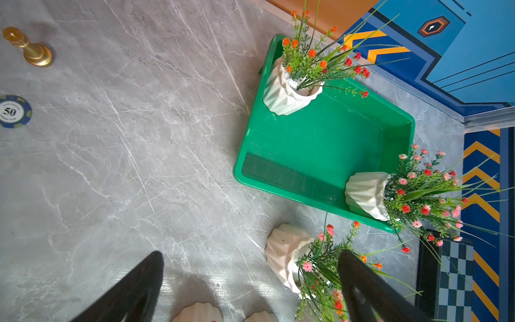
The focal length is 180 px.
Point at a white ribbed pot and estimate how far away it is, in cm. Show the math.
Location: (365, 186)
Opposite edges: (345, 195), (384, 196)
Apparent size = sqrt((384 - 345)**2 + (196 - 195)**2) = 39 px
Physical size ~ 7.5 cm
Distance from the camera = focal length * physical size / apparent size = 180 * 7.5 / 39 = 34.6 cm
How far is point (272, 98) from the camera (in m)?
0.32
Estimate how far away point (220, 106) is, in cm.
33.0
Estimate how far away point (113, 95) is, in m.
0.28
